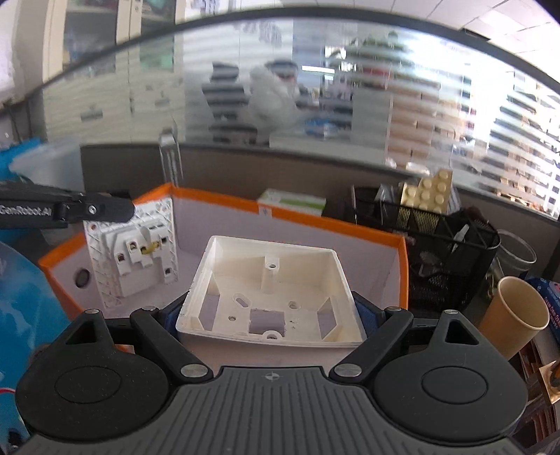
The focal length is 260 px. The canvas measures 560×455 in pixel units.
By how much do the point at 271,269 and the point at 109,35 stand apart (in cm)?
118.5

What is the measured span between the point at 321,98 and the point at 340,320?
29.6 cm

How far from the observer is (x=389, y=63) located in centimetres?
25.7

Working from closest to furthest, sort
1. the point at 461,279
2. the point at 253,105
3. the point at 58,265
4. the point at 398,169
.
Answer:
the point at 58,265
the point at 461,279
the point at 398,169
the point at 253,105

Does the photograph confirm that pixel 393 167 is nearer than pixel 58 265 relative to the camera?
No

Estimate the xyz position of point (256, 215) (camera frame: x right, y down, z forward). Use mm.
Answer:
(-15, -19, 285)

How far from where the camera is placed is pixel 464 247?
236 mm

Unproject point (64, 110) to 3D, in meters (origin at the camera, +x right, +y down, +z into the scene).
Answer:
(-0.559, -0.332, 0.487)

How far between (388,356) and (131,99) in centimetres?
54.5

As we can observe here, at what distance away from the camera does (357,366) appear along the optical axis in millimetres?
57

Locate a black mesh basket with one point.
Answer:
[441,252]

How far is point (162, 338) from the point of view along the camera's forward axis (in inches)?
2.72

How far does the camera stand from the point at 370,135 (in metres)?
0.314

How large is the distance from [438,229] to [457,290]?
84 mm

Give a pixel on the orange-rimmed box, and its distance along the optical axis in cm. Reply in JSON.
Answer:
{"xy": [315, 219], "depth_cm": 25.5}

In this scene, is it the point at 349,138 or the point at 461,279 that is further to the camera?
the point at 349,138

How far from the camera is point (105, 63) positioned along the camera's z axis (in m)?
0.381

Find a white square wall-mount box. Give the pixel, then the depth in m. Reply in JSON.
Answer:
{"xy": [270, 291], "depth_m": 0.149}

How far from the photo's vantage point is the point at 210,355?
0.314 feet

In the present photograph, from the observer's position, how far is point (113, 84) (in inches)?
15.83
